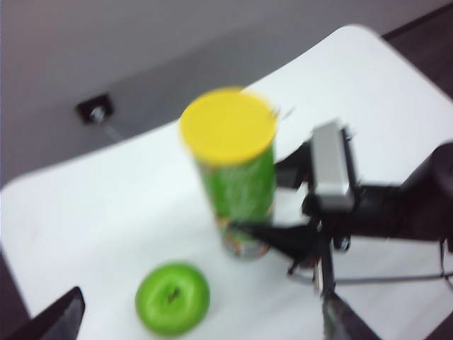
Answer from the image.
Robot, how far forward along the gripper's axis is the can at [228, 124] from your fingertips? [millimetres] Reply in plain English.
Measured along the approach axis, the fingertips are short of the can at [228, 124] by 148 millimetres.
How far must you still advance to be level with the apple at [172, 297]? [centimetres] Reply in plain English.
In the pointing direction, the distance still to close between the jaws and the apple at [172, 297] is 16.2 centimetres.
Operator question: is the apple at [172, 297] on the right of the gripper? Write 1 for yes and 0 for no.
0
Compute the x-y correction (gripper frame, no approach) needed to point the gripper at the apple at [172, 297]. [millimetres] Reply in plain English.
The alignment correction needed for the apple at [172, 297] in the tool frame is 54 millimetres left and 195 millimetres down.
